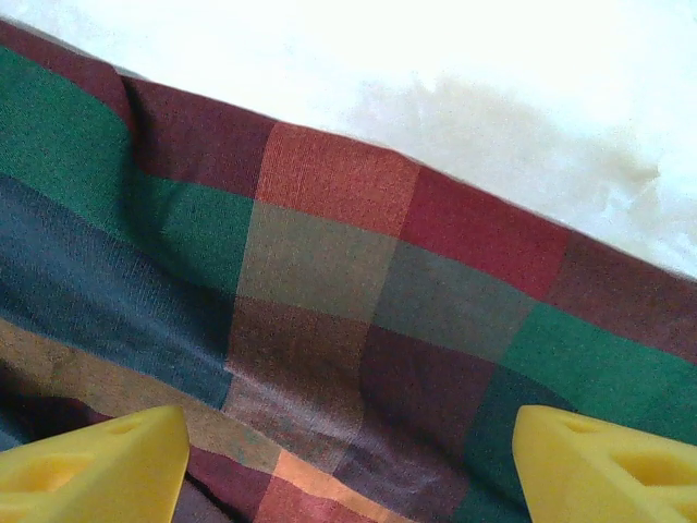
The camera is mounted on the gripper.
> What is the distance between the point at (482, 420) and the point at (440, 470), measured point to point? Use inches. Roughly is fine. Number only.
1
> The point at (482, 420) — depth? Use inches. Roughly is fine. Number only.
7
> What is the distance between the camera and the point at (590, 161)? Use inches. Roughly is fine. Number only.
6
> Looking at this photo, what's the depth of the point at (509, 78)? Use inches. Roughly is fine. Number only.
6
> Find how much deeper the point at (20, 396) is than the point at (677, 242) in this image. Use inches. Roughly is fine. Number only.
1
